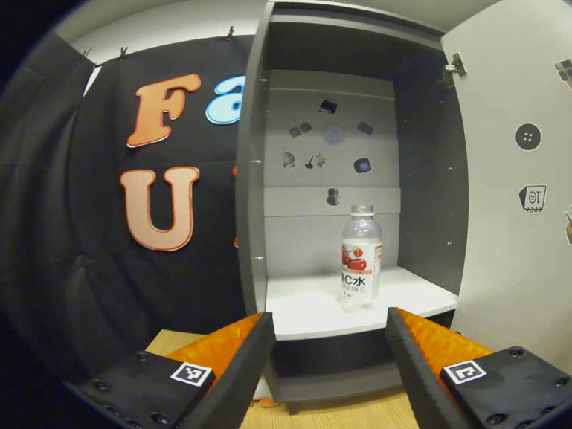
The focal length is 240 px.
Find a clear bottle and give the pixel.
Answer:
[361,256]

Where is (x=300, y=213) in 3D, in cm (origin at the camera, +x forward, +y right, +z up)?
(57.8, 3.4, 0.4)

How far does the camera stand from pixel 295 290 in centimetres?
48.0

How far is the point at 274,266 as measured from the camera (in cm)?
58.6

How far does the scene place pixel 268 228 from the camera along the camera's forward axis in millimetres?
579

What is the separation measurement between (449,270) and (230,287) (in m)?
0.657

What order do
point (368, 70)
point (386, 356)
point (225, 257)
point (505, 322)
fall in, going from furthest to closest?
1. point (225, 257)
2. point (368, 70)
3. point (386, 356)
4. point (505, 322)

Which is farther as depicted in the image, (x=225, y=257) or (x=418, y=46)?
(x=225, y=257)

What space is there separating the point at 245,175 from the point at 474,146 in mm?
372

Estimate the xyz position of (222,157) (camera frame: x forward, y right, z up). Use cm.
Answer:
(75.4, -21.5, 20.9)

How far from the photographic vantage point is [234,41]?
0.765 meters

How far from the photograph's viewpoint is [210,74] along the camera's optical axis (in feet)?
2.501

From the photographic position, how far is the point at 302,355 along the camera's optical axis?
1.556 ft

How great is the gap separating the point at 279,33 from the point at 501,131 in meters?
0.443

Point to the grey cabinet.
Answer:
(255,181)

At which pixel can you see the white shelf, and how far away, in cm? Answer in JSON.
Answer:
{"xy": [307, 308], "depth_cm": 39.2}

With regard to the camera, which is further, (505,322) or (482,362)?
(505,322)

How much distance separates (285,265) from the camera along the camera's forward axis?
1.922ft

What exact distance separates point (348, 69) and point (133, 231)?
916mm

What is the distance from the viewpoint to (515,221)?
21.5cm
